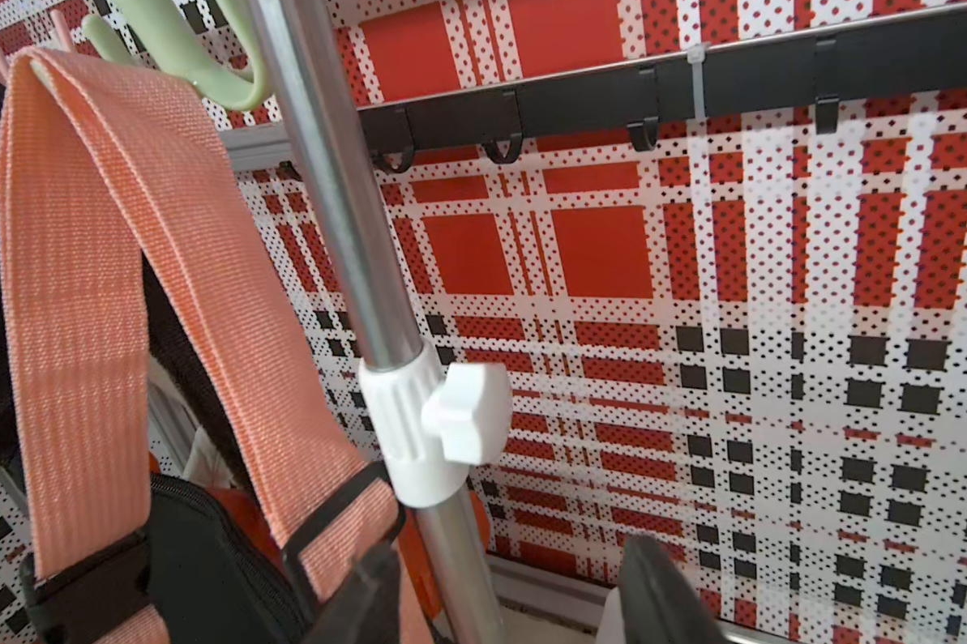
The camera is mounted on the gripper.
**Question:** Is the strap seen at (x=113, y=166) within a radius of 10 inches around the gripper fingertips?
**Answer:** Yes

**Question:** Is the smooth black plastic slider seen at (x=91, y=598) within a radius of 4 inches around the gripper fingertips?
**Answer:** No

